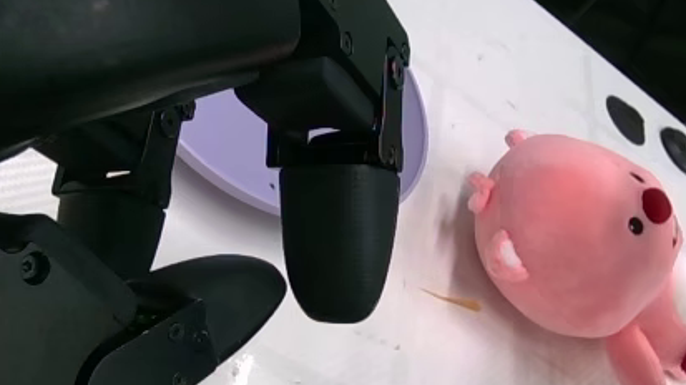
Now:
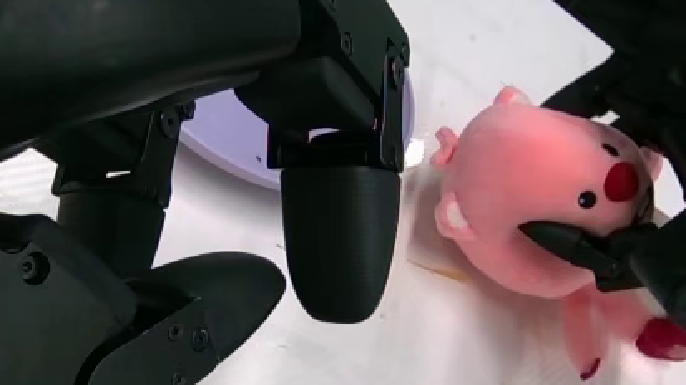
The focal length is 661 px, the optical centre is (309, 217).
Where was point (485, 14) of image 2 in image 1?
[492, 33]
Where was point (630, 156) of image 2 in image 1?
moved
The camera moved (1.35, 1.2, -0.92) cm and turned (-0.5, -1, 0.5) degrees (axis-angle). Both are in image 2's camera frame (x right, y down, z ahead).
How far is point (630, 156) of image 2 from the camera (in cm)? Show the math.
In image 1: it moved, so can't triangulate
Depth: about 33.1 cm
